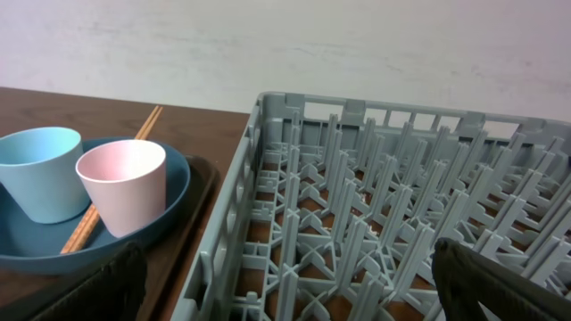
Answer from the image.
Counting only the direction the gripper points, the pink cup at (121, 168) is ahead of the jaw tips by 7.9 in.
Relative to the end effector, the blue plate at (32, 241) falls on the left.
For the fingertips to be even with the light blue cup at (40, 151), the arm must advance 8.4 in.
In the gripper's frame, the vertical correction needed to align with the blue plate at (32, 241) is 4.8 in down.
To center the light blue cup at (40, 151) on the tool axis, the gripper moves 10.4 in to the left and 2.0 in down.
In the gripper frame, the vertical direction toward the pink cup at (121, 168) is down.
